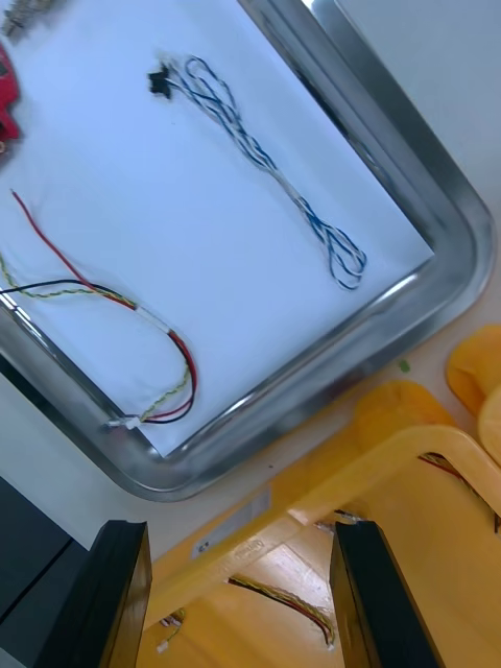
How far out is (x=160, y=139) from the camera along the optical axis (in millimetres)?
219

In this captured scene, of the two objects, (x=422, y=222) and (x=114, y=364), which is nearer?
(x=422, y=222)

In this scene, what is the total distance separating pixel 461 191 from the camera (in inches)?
7.19

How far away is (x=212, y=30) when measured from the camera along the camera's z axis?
201 mm

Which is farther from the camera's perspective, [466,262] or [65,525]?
[65,525]

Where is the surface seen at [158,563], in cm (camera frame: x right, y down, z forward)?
(-6.3, 17.5, 31.1)

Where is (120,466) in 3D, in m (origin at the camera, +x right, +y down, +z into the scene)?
(-0.077, 0.084, 0.260)

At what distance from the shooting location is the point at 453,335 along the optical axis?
0.238m

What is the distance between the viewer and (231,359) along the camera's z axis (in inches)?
10.05

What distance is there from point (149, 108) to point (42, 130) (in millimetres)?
63

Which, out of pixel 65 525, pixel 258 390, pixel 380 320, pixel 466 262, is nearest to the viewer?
pixel 466 262

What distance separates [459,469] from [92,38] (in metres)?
0.279

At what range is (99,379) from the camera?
271 millimetres

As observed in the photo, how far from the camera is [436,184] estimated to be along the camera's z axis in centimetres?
18.4

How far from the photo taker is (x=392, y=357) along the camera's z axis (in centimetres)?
21.1

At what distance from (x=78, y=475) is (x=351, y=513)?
0.199 m

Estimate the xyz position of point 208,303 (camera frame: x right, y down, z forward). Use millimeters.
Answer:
(-20, -18, 245)

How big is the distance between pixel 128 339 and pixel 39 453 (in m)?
0.125

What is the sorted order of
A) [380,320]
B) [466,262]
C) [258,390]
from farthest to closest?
[258,390], [380,320], [466,262]

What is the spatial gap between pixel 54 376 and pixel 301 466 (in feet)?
0.545

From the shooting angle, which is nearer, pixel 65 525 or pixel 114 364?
pixel 114 364

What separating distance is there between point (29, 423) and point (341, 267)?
0.241m

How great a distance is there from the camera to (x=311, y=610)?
31.3cm
